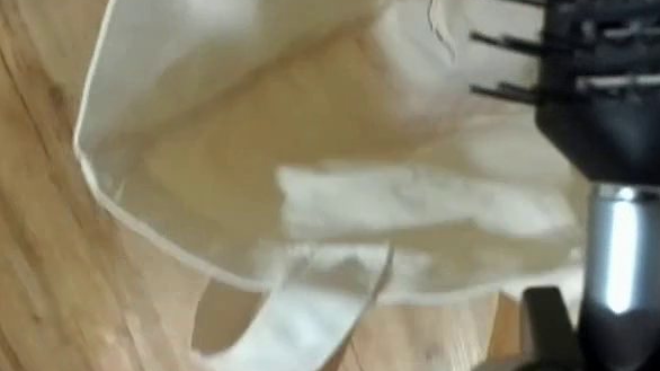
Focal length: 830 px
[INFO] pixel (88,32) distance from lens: 120 centimeters
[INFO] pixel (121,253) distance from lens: 135 centimeters
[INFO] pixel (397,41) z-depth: 53 centimeters
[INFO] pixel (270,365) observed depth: 31 centimeters
